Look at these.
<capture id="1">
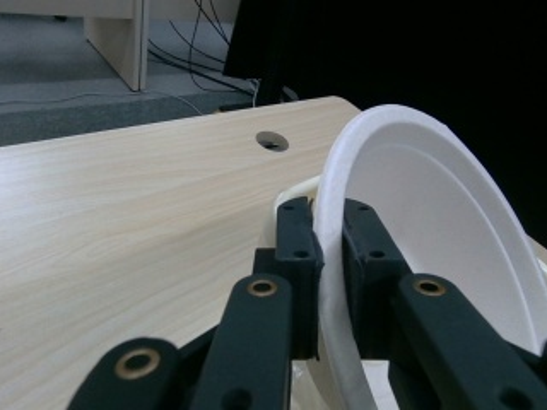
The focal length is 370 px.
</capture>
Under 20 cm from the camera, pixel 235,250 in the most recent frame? nope
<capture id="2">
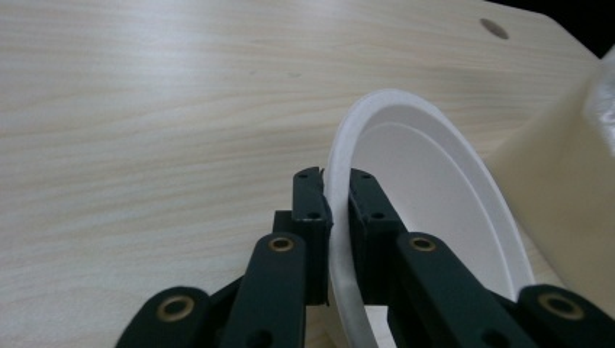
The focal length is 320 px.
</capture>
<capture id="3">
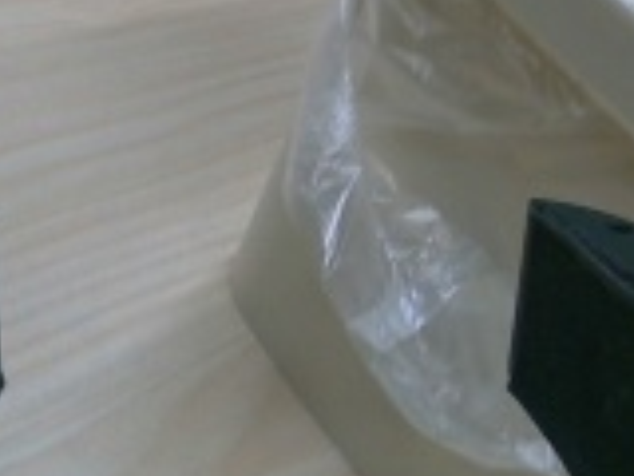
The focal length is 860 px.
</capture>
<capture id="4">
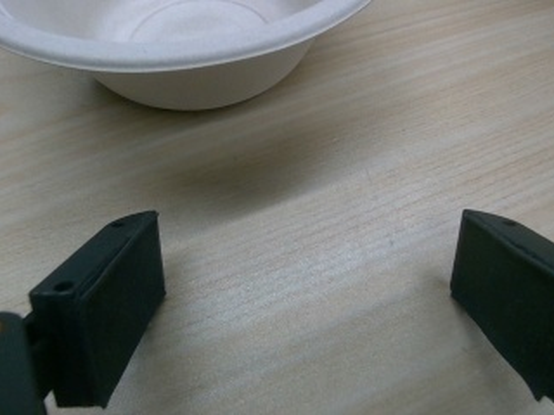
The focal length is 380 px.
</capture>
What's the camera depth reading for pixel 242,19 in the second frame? In camera coordinates, pixel 242,19 in the second frame has a depth of 25.5 cm.
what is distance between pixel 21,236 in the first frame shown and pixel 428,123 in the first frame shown distance from pixel 21,236 in the first frame shown to pixel 428,123 in the first frame shown is roughly 32.8 cm
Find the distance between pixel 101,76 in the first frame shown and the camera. From the lens, pixel 101,76 in the first frame shown is about 172.0 cm away.
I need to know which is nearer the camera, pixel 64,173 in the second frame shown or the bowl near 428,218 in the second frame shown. Out of pixel 64,173 in the second frame shown and the bowl near 428,218 in the second frame shown, closest to the camera is pixel 64,173 in the second frame shown.
